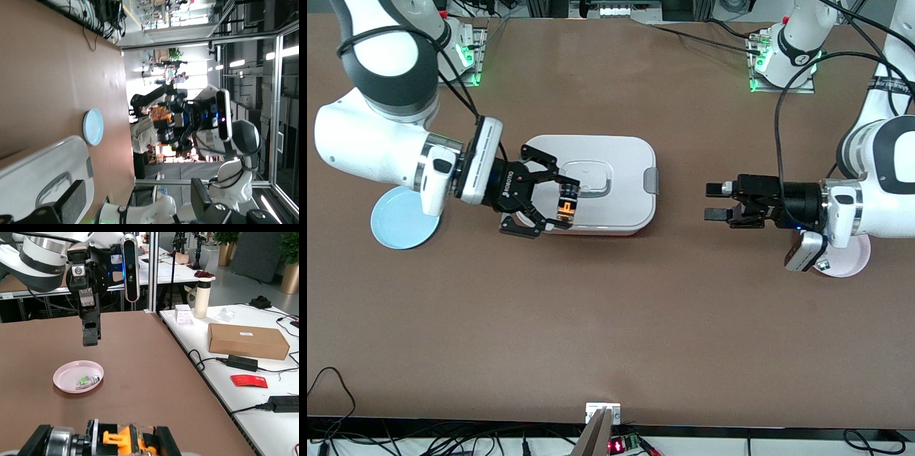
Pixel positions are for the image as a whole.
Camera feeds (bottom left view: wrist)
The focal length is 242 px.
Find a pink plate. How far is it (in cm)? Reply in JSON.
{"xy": [67, 375], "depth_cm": 90.0}
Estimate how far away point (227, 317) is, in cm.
133.4
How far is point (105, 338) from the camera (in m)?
1.165
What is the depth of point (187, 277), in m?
2.110
